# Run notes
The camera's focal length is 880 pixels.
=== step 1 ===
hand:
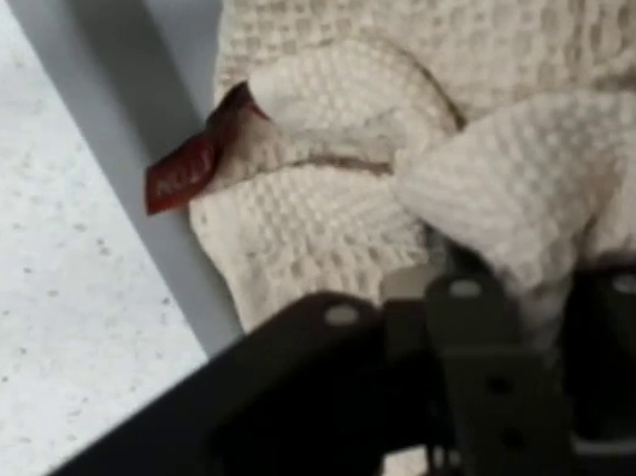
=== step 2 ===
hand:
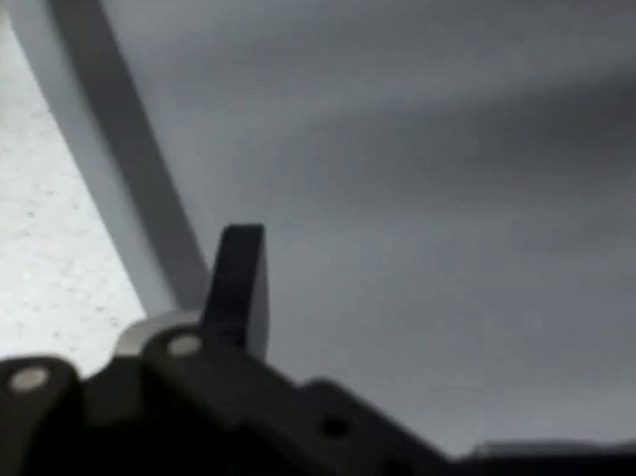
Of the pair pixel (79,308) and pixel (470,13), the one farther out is pixel (79,308).
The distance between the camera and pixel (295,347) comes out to thirteen inches.
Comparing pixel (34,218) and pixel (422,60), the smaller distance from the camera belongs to pixel (422,60).
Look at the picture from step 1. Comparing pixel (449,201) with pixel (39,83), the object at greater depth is pixel (39,83).
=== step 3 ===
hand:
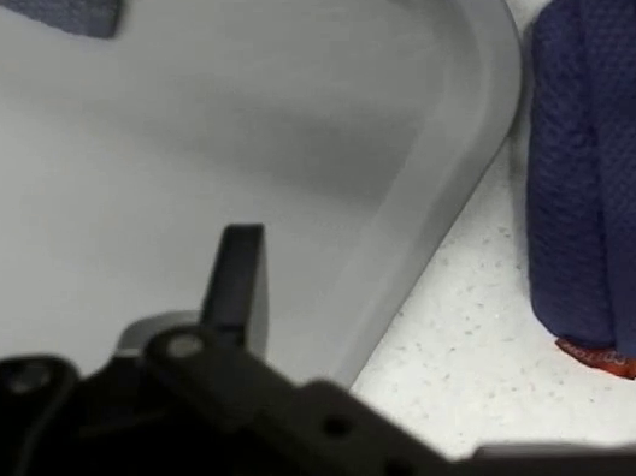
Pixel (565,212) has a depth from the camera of eleven inches.
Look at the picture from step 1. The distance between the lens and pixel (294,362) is four inches.
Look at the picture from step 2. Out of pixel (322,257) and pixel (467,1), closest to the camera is pixel (467,1).
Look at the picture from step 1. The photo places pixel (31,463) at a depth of eleven inches.
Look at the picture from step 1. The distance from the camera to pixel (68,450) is eleven inches.
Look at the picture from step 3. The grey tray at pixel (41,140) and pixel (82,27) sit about two inches from each other.
